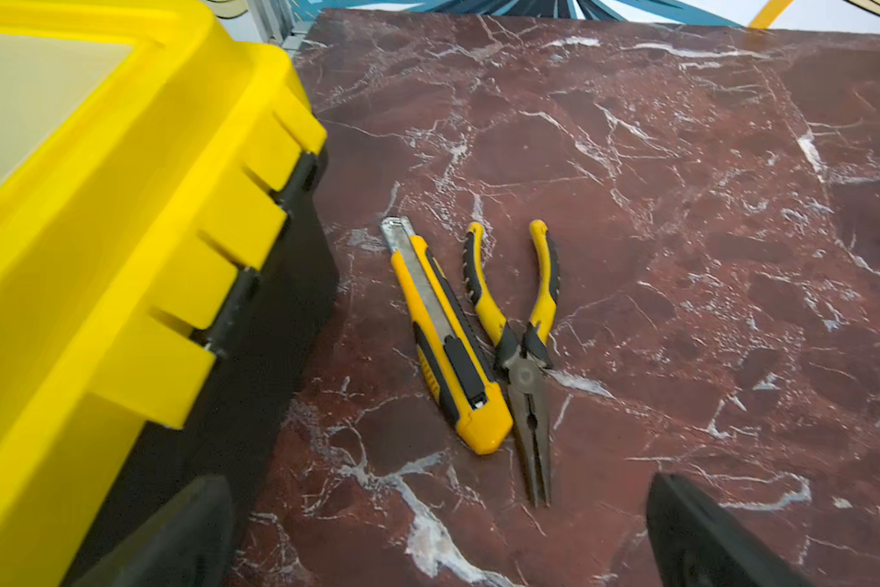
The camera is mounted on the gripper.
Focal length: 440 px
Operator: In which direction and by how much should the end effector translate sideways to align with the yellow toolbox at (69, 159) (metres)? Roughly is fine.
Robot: left 0.10 m
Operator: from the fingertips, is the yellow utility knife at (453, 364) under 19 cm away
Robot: yep
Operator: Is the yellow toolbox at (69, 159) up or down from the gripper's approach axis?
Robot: up
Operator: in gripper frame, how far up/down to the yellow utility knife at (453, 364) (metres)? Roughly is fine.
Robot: down 0.08 m
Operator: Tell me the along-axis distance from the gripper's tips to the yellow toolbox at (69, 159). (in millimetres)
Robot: roughly 57 mm
